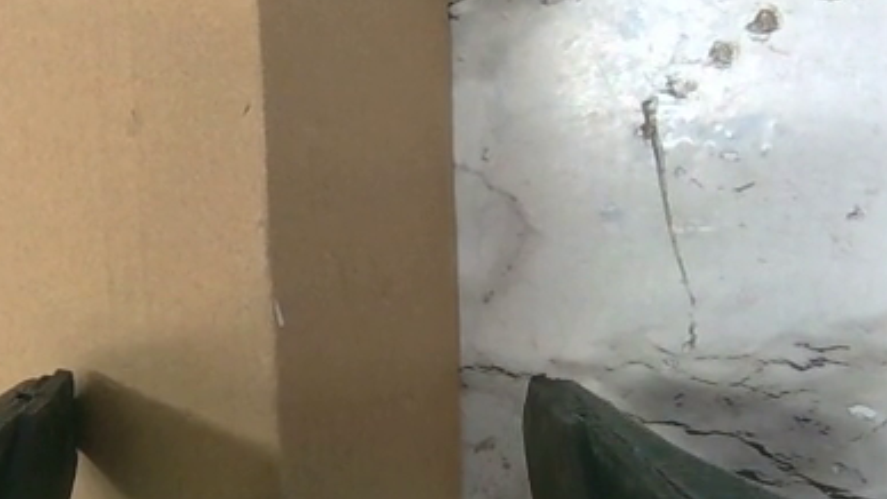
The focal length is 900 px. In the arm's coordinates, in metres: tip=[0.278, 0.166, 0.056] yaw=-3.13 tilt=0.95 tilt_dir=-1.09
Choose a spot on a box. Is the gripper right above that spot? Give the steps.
Box: pixel (56, 28)
Spot straight below the gripper: (305, 403)
Offset right in the picture ≈ -0.030 m
Offset up in the picture ≈ 0.061 m
Picture right, in the arm's axes = (cos(yaw), sin(yaw)) = (cos(-3.13), sin(-3.13)) = (-1.000, -0.012)
Picture up, in the arm's axes = (-sin(yaw), cos(yaw)) = (0.012, -1.000)
Move = offset right · picture right + offset up · picture up = -0.030 · (-1.000, -0.012) + 0.061 · (0.012, -1.000) = (0.031, -0.061) m
New position = tip + move = (0.278, 0.166) + (0.031, -0.061) = (0.309, 0.105) m
Distance to move = √(0.031² + (-0.061)²) = 0.068 m
Lined up (within 0.02 m)? 0.068 ≥ 0.02, so no
